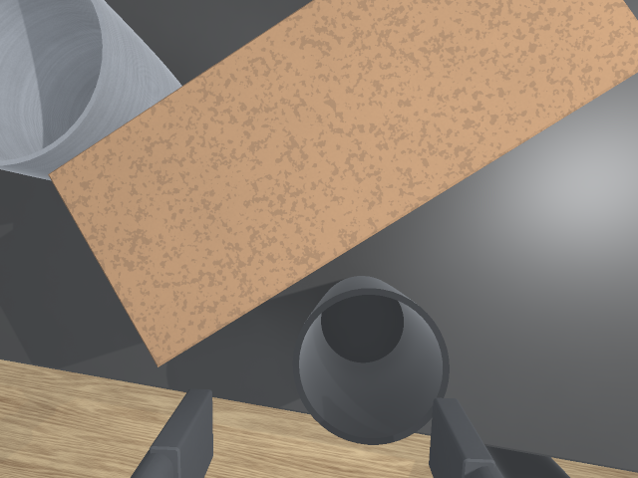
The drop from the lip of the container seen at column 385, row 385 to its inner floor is 9.7 cm.
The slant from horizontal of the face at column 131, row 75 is 90 degrees.
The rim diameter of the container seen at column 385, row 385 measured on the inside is 5.7 cm.
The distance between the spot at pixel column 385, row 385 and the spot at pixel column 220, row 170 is 14.2 cm.
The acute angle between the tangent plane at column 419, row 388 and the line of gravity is 1 degree.
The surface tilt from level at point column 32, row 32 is 89 degrees.
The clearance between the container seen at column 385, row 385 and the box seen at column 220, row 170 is 1.3 cm.
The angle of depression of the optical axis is 85 degrees.
